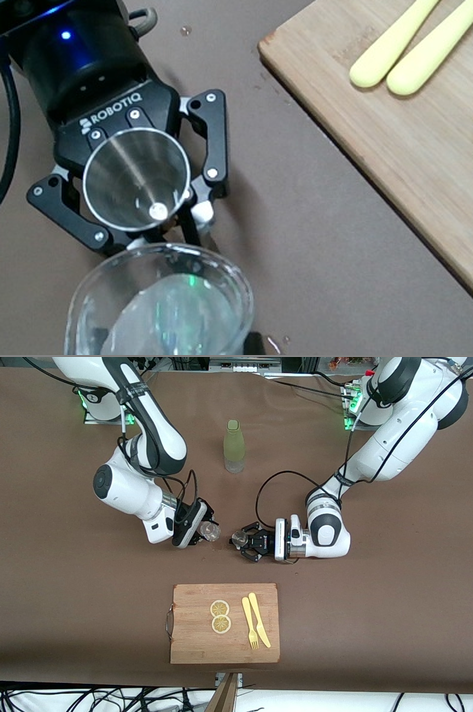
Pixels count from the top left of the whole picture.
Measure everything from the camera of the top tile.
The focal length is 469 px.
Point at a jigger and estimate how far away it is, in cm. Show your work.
Pixel: (134, 177)
Endpoints: (83, 183), (190, 177)
Span in the image = sqrt((190 - 83)^2 + (183 - 177)^2) = 107 px
True span ≈ 4.6 cm
Depth = focal length * true span / span in the image = 469 * 4.6 / 107 = 20.2 cm
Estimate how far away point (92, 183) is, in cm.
20.4
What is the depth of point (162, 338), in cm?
14.6
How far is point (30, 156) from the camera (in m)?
0.41
